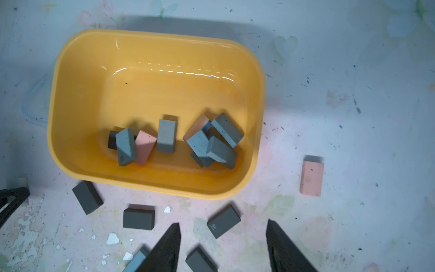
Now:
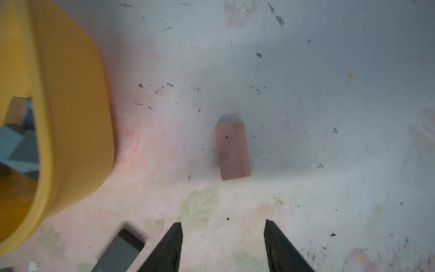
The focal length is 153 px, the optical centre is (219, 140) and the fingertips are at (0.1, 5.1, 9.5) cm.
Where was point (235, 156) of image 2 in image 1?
[314, 182]
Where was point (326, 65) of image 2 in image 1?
[380, 144]
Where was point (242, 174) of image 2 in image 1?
[315, 194]
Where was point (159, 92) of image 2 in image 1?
[274, 130]
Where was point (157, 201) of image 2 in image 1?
[255, 194]
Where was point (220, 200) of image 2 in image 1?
[294, 205]
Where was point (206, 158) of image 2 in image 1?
[293, 177]
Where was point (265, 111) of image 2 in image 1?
[336, 160]
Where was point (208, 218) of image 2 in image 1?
[283, 214]
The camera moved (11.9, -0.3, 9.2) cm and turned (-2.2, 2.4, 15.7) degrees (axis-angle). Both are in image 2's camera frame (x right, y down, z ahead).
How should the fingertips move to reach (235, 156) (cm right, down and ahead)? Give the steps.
Same point in image 1: (314, 182)
Lens distortion: small
With the camera's turn undone = (314, 182) rotated by (2.2, -2.4, -15.7) degrees = (312, 149)
Shift in x = 312 - 235 = 77 px
Pixels from centre = 312 - 219 = 93 px
Depth = (focal length * move right - pixels from centre * move ahead) / shift = (153 * 11.9 - 93 * 9.2) / 77 = (1820.7 - 855.6) / 77 = 965.1 / 77 = 12.5 cm
Right of the camera = (x - centre x) * depth / focal length = (235 - 219) * 12.5 / 153 = 1.3 cm
Down from the camera = (y - centre y) * depth / focal length = (156 - 140) * 12.5 / 153 = 1.3 cm
From the fingertips = (right, down, depth) - fingertips = (1.3, 1.3, 12.5) - (0.1, 5.1, 9.5) = (1.2, -3.8, 3.0) cm
Between the fingers? no
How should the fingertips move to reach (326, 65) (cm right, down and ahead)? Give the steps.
Same point in image 1: (380, 144)
Lens distortion: small
With the camera's turn undone = (380, 144) rotated by (2.2, -2.4, -15.7) degrees = (362, 97)
Shift in x = 362 - 326 = 36 px
Pixels from centre = 362 - 219 = 143 px
Depth = (focal length * move right - pixels from centre * move ahead) / shift = (153 * 11.9 - 143 * 9.2) / 36 = (1820.7 - 1315.6) / 36 = 505.1 / 36 = 14.0 cm
Right of the camera: about 9.9 cm
Down from the camera: about -6.4 cm
From the fingertips = (right, down, depth) - fingertips = (9.9, -6.4, 14.0) - (0.1, 5.1, 9.5) = (9.8, -11.5, 4.5) cm
Between the fingers? no
